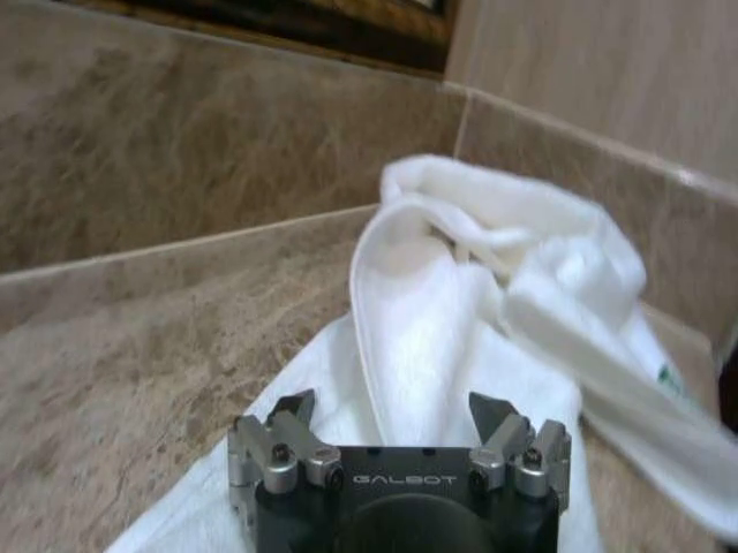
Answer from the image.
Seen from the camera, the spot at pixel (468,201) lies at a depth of 0.320 meters.
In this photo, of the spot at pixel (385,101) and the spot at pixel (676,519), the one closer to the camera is the spot at pixel (676,519).
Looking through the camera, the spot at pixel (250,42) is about 0.289 meters away.
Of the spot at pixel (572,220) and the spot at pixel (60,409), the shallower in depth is the spot at pixel (60,409).
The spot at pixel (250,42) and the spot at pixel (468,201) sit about 0.199 meters from each other.
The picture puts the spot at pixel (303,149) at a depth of 0.350 meters.
